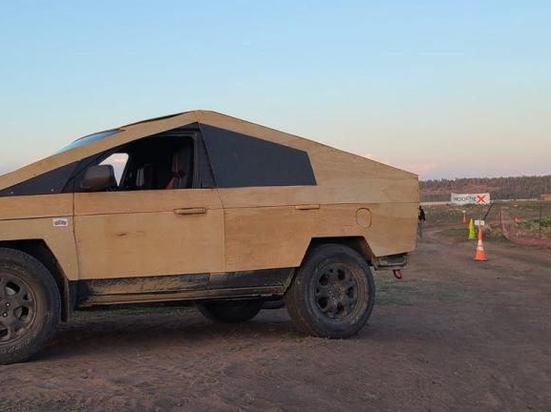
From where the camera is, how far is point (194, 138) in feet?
24.5

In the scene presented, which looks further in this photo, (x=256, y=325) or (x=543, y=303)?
(x=543, y=303)

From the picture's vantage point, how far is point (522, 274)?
17483 mm

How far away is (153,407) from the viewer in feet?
15.8

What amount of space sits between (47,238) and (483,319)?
616cm

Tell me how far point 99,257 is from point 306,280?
211cm

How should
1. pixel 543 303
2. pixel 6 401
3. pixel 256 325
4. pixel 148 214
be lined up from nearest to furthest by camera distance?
pixel 6 401 → pixel 148 214 → pixel 256 325 → pixel 543 303

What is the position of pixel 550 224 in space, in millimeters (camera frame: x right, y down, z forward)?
(13440, 930, 38106)

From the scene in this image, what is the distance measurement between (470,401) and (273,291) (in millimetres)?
2277

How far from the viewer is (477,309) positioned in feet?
37.2

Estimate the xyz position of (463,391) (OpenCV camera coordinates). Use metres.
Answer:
(1.56, 1.54, 6.37)

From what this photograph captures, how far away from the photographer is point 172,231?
7.03 meters

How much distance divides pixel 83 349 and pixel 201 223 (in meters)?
1.60

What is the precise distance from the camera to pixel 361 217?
8.00 m

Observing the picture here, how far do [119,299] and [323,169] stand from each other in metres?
2.48

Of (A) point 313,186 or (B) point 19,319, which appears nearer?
(B) point 19,319

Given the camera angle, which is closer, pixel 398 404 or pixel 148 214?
pixel 398 404

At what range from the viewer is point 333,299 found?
7835 millimetres

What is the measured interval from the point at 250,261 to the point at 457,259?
1539 centimetres

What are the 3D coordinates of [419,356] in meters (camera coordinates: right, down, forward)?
(1.38, 1.44, 7.33)

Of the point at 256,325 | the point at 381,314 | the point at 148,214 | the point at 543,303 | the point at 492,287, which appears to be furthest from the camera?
the point at 492,287

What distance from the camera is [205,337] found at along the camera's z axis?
7764 millimetres

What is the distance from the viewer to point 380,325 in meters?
9.22
